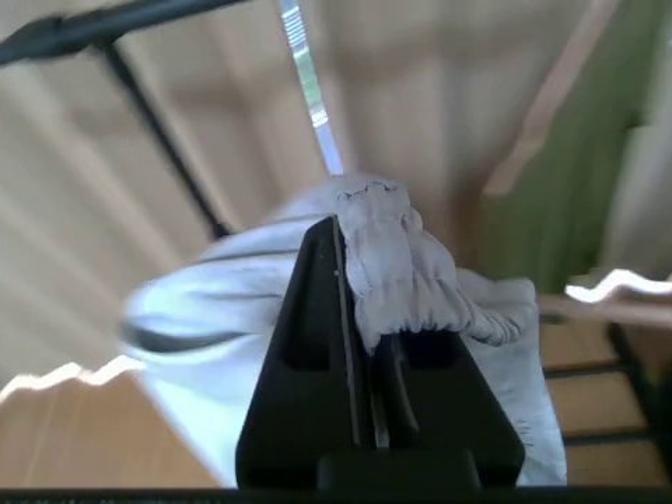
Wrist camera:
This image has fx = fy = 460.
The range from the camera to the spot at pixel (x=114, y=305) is 1.115 m.
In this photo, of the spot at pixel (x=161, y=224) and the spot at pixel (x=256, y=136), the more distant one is the spot at pixel (x=161, y=224).
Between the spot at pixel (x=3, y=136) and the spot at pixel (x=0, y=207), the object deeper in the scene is the spot at pixel (x=0, y=207).
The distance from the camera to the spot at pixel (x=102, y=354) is 1.335 m.
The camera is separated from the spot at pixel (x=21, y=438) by 1.446 m.
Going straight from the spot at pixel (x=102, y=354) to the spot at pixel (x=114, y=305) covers 0.316 m.
